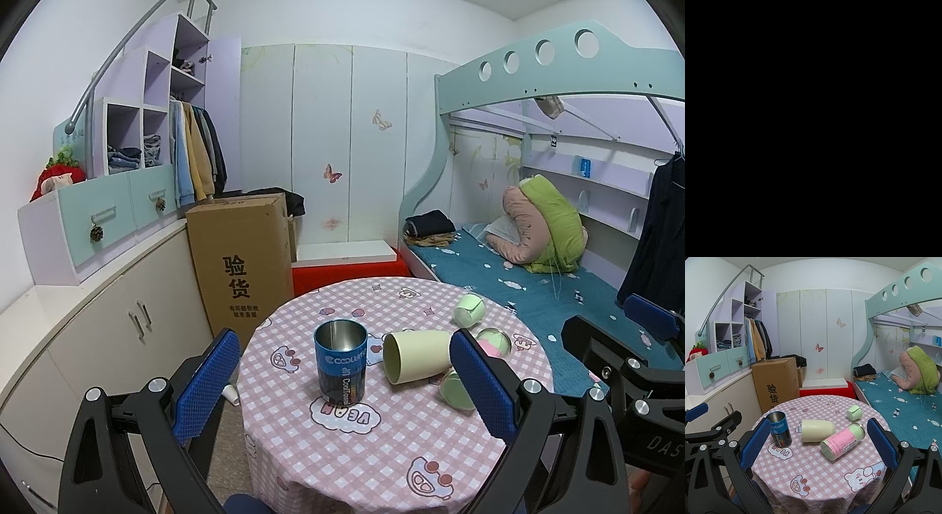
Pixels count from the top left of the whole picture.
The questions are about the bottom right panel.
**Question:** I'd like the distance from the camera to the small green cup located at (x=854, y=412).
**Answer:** Its depth is about 0.44 m.

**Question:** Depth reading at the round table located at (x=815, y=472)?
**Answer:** Close to 0.27 m.

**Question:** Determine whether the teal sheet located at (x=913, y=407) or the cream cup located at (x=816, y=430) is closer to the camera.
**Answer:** The cream cup is nearer.

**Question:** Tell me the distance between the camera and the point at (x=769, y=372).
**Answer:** That's 1.19 m.

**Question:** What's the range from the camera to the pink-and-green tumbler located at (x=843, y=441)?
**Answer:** 0.30 m, roughly.

